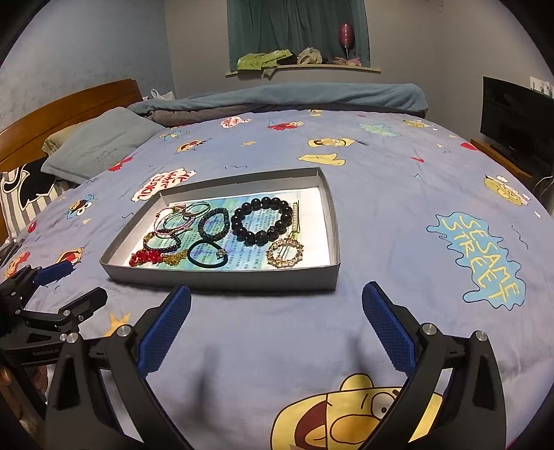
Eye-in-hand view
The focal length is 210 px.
How far off is the spot at column 191, row 191 from the bed at column 381, row 194, in millimetres? A rough figure will do. Number only. 312
